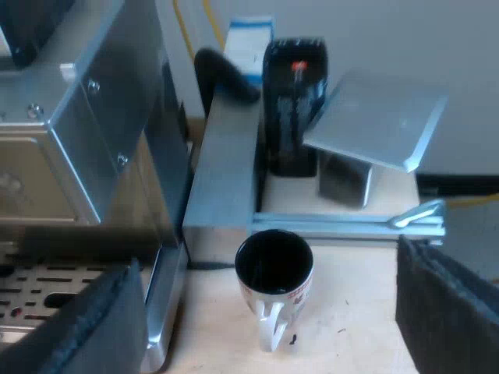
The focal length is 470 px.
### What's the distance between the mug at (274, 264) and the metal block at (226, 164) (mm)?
162 mm

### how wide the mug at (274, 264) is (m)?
0.074 m

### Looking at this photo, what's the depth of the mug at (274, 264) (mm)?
542 mm

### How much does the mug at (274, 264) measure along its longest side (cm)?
11.1 cm

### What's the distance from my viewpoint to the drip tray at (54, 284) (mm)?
550 mm

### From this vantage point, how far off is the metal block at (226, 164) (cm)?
63.1 cm

